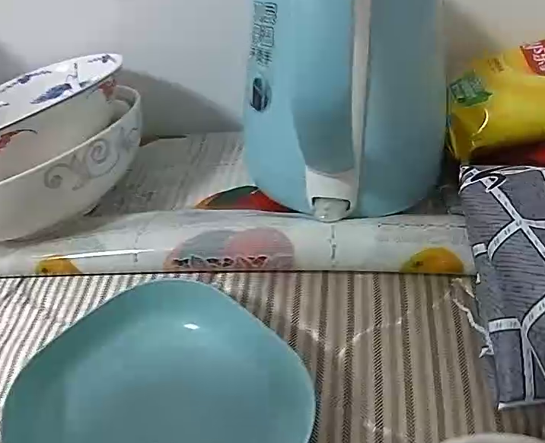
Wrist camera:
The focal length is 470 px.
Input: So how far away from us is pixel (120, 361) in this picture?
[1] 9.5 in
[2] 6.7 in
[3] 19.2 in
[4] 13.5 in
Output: 1
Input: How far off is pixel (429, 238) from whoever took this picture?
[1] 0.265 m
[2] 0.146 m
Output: 1
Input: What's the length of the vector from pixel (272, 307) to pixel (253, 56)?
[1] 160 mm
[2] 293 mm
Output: 1
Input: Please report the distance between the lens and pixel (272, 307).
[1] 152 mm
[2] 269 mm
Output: 2
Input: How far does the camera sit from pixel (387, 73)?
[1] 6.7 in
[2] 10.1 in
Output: 2
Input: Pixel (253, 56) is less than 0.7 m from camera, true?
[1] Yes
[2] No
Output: 1
